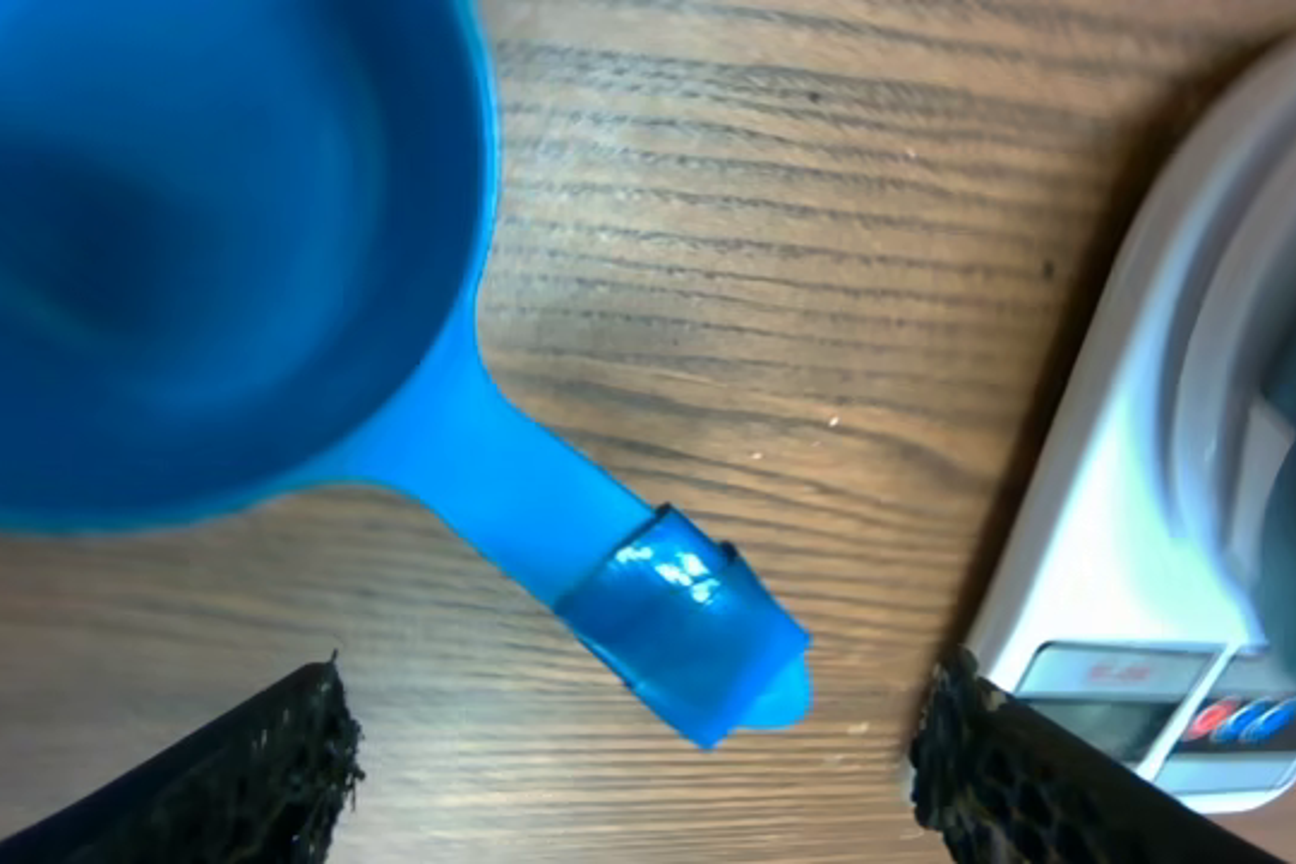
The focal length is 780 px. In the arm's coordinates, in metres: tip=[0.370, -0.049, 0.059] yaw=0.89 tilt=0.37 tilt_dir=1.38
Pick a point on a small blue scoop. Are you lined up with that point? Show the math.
Small blue scoop: at (188, 176)
Going straight down, the gripper lands at: (537, 509)
Offset right in the picture ≈ -0.054 m
Offset up in the picture ≈ 0.063 m
Picture right, in the arm's axes = (cos(yaw), sin(yaw)) = (cos(0.89), sin(0.89)) = (0.629, 0.777)
Picture up, in the arm's axes = (-sin(yaw), cos(yaw)) = (-0.777, 0.629)
Move = offset right × picture right + offset up × picture up = -0.054 × (0.629, 0.777) + 0.063 × (-0.777, 0.629) = (-0.083, -0.002) m
New position = tip + move = (0.370, -0.049) + (-0.083, -0.002) = (0.287, -0.051) m
Length of the move = √((-0.083)² + (-0.002)²) = 0.083 m
Lined up (within 0.02 m)? 0.083 ≥ 0.02, so no
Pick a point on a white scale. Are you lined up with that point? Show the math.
White scale: at (1117, 634)
Going straight down, the gripper lands at: (537, 509)
Offset right in the picture ≈ 0.141 m
Offset up in the picture ≈ -0.042 m
Picture right, in the arm's axes = (cos(yaw), sin(yaw)) = (cos(0.89), sin(0.89)) = (0.629, 0.777)
Picture up, in the arm's axes = (-sin(yaw), cos(yaw)) = (-0.777, 0.629)
Move = offset right × picture right + offset up × picture up = 0.141 × (0.629, 0.777) + (-0.042) × (-0.777, 0.629) = (0.121, 0.083) m
New position = tip + move = (0.370, -0.049) + (0.121, 0.083) = (0.491, 0.034) m
Length of the move = √(0.121² + 0.083²) = 0.147 m
Lined up (within 0.02 m)? 0.147 ≥ 0.02, so no
